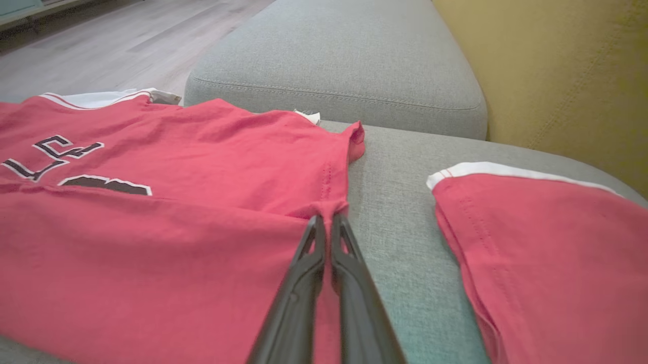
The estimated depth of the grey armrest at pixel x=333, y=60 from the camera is 42.3 cm.
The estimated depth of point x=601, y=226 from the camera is 13.2 cm.
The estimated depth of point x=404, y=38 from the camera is 49.7 cm.
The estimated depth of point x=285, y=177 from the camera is 18.2 cm.
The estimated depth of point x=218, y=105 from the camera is 23.8 cm.
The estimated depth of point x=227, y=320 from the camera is 11.7 cm.
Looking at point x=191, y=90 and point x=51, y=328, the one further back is point x=191, y=90.
